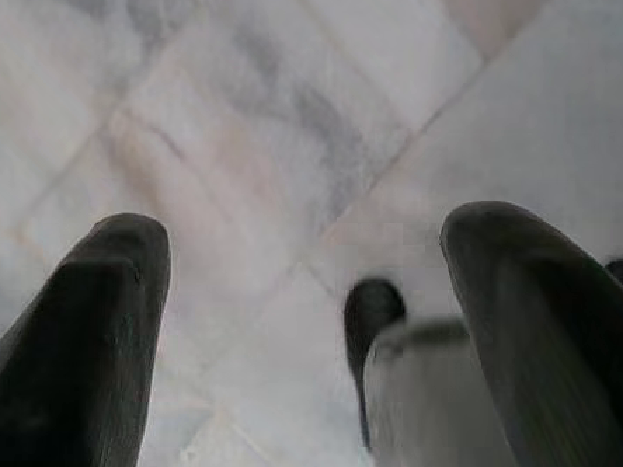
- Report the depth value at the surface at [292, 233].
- Roughly 64.4cm.
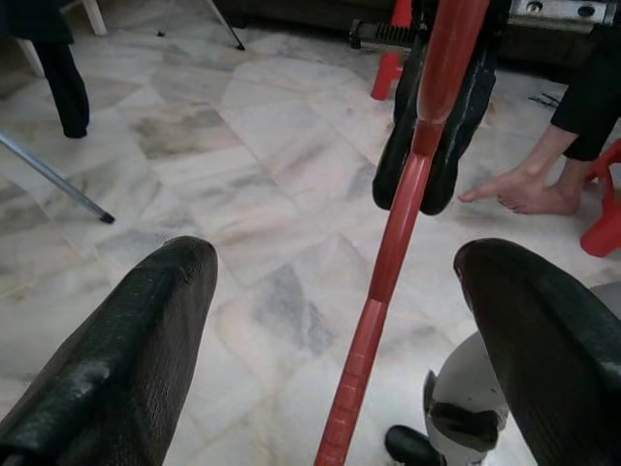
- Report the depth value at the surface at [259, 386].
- Roughly 85.8cm.
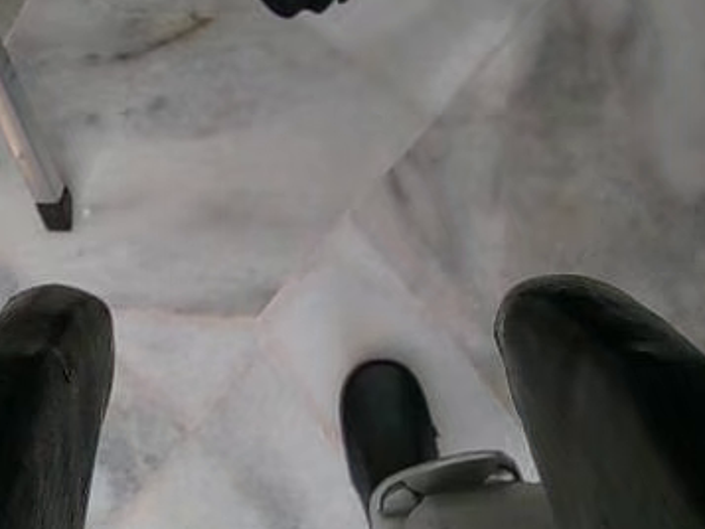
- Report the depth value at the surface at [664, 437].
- Roughly 7.1cm.
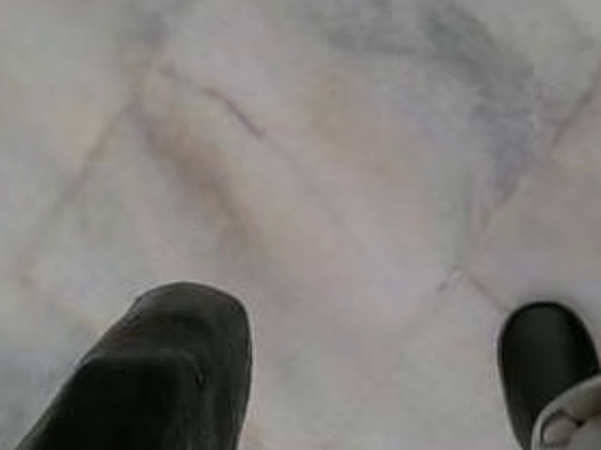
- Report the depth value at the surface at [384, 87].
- Roughly 64.3cm.
